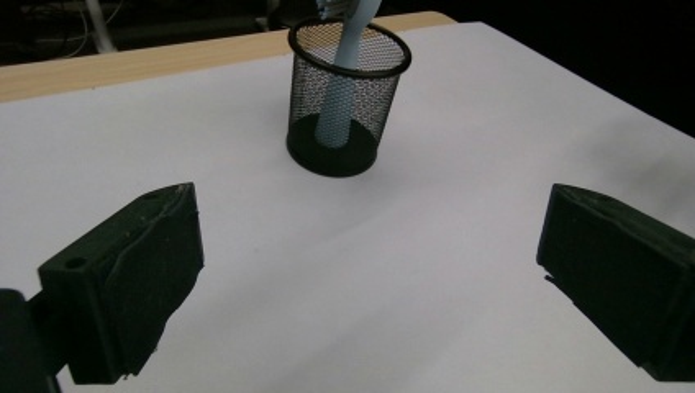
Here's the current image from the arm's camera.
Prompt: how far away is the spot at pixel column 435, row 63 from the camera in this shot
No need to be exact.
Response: about 475 mm

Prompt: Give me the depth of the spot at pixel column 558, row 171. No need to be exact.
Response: about 364 mm

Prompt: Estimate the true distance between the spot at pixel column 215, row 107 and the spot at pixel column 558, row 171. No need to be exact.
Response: about 347 mm

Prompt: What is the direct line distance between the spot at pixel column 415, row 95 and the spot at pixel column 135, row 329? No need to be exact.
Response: about 393 mm

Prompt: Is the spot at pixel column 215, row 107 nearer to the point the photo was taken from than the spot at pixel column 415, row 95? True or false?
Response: true

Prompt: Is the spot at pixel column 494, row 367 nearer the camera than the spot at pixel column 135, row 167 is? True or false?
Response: true

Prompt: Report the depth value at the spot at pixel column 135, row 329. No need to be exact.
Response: about 65 mm

